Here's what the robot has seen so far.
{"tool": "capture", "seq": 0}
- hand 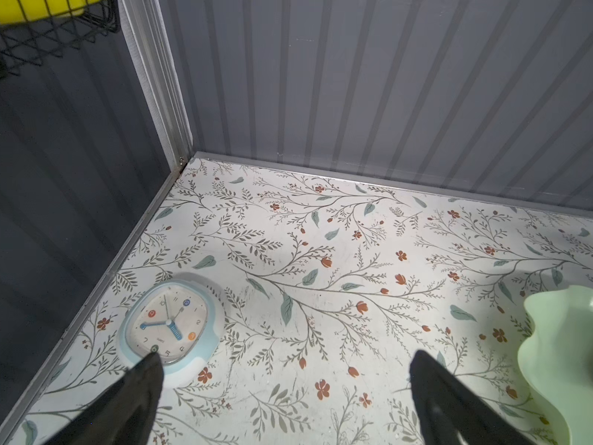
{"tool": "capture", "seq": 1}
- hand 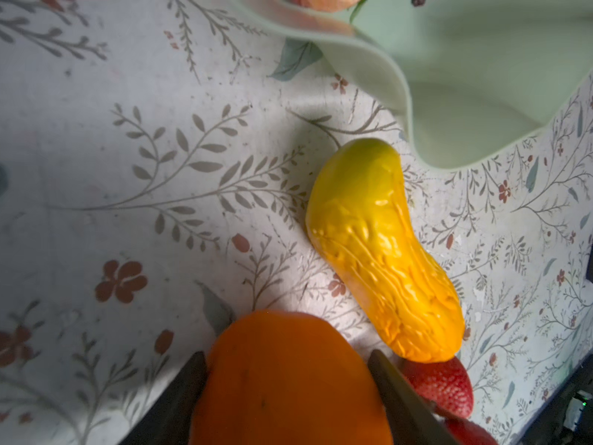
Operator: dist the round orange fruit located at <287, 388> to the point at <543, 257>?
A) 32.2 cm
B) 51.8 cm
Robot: A
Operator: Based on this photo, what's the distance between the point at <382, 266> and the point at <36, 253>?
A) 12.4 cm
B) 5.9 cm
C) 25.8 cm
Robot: A
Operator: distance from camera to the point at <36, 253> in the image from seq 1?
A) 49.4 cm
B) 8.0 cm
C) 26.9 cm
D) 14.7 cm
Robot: B
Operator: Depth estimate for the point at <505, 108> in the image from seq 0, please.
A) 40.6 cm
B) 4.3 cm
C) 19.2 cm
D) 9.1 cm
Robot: A
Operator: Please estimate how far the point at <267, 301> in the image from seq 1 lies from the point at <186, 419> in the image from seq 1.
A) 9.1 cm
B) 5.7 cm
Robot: B
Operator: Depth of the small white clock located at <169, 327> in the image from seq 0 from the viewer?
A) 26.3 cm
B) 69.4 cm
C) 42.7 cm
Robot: A
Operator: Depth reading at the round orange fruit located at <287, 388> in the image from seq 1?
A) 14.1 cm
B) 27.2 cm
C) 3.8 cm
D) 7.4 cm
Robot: D
